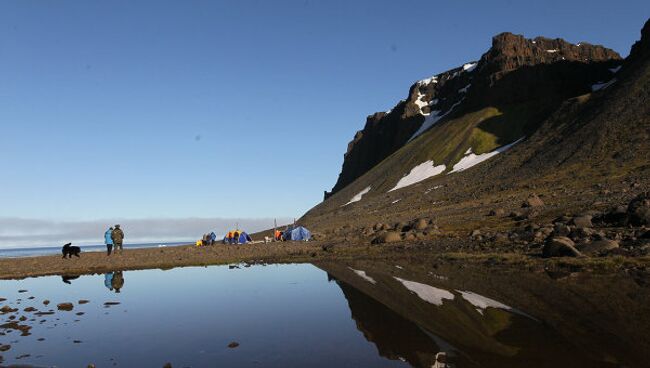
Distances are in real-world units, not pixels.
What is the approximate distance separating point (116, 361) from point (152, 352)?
3.37 feet

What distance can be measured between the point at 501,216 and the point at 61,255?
48.1 metres

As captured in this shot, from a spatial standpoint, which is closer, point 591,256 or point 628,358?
point 628,358

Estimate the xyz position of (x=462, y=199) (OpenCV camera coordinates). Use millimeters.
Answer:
(21931, 2472, 76812)

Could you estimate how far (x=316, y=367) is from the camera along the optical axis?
433 inches

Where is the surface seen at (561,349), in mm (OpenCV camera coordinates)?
(5337, 3735, 10867)

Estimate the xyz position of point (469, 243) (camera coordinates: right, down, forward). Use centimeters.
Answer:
(1041, 429, 3469)

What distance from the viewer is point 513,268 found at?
23688 mm

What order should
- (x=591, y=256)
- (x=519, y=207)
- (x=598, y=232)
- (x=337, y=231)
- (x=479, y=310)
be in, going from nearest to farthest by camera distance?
1. (x=479, y=310)
2. (x=591, y=256)
3. (x=598, y=232)
4. (x=519, y=207)
5. (x=337, y=231)

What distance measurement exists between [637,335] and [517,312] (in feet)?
12.1

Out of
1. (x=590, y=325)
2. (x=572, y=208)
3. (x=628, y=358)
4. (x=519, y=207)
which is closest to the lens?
(x=628, y=358)

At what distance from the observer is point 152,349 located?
13562mm

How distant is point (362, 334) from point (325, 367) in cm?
315

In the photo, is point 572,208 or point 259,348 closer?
point 259,348

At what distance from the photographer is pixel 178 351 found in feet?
43.3

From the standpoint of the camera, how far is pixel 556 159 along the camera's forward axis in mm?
79938

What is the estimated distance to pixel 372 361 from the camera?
1113 cm

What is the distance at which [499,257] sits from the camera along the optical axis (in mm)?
26891

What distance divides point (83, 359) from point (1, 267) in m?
38.4

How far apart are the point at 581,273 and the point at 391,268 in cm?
1087

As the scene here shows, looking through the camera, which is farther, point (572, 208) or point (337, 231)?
point (337, 231)

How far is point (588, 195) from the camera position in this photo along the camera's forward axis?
49656mm

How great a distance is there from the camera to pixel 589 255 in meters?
24.4
